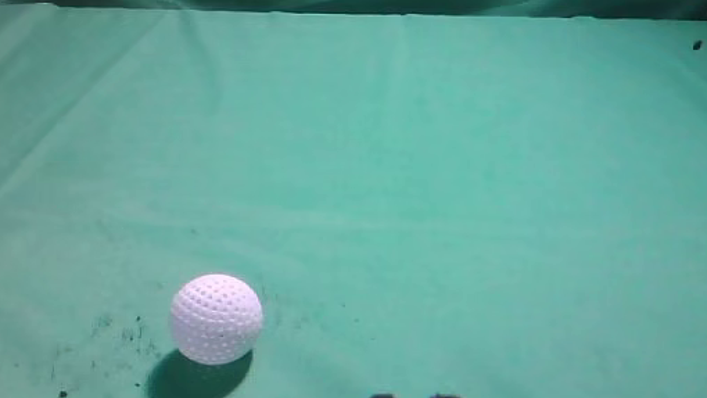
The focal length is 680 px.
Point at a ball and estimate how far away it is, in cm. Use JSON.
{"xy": [215, 309], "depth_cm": 29.0}
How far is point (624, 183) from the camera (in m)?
0.428
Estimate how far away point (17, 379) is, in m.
0.306
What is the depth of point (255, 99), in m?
0.528
